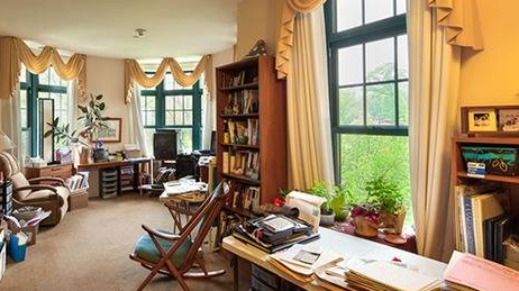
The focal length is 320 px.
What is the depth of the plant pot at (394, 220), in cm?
204.5
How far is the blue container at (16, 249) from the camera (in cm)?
327.5
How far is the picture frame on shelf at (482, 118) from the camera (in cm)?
151.6
